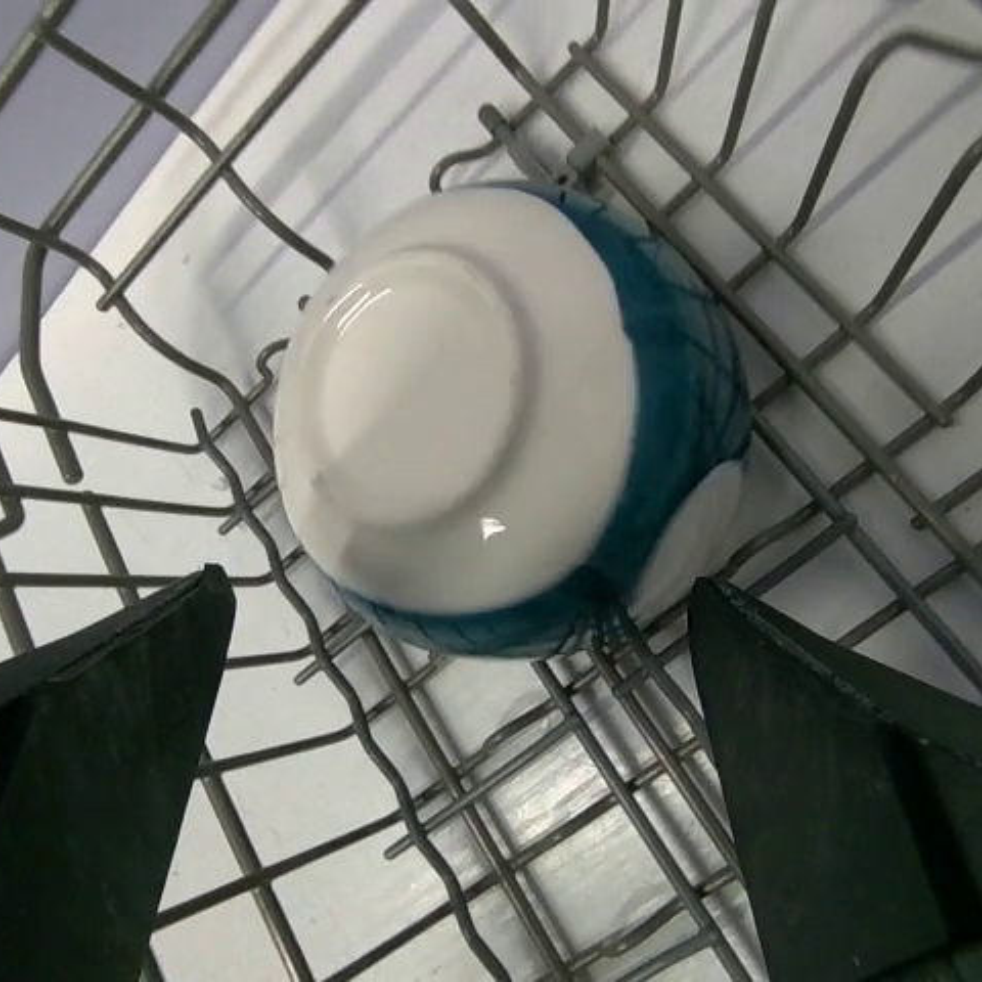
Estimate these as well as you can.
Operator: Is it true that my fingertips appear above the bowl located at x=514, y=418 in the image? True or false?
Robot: False.
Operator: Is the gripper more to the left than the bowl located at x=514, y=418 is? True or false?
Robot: True.
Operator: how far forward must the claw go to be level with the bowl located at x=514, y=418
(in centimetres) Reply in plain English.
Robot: The approach depth from the fingertips to the bowl located at x=514, y=418 is about 2.8 cm.
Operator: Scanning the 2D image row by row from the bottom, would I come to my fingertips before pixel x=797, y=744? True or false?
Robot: False.
